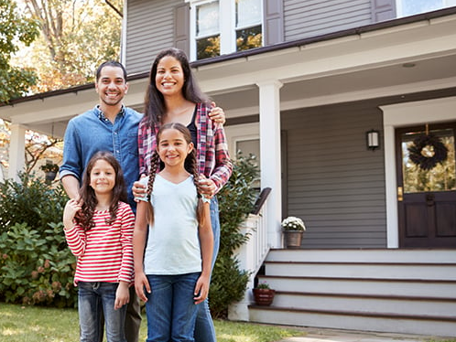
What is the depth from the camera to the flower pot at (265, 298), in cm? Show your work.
Edges: (253, 294), (274, 294)
Actual size parallel to the image plane ≈ 25.9 cm
Apparent size = 274 - 253 = 21 px
Focal length ≈ 540 px
Depth = focal length × actual size / apparent size = 540 × 25.9 / 21 = 666.0 cm
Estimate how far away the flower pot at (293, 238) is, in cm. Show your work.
Edges: (283, 239), (302, 239)
Actual size parallel to the image plane ≈ 26.3 cm
Apparent size = 302 - 283 = 19 px
Depth = focal length × actual size / apparent size = 540 × 26.3 / 19 = 747.5 cm
